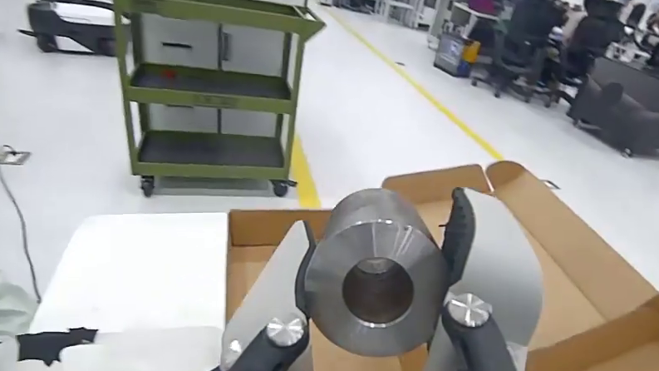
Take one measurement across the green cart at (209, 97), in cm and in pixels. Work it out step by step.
True size ~ 64.0 cm
Edge pixels: (120, 85), (297, 110)
Size in the image = sqrt((297 - 120)**2 + (110 - 85)**2) = 179 px
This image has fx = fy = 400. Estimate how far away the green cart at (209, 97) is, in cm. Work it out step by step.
Distance from the camera = focal length * true size / size in the image = 400 * 64.0 / 179 = 143.0 cm
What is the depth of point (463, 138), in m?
2.79
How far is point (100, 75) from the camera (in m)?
2.61
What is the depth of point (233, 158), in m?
1.75
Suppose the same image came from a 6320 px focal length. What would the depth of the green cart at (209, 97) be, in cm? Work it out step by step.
Distance from the camera = focal length * true size / size in the image = 6320 * 64.0 / 179 = 2259.7 cm
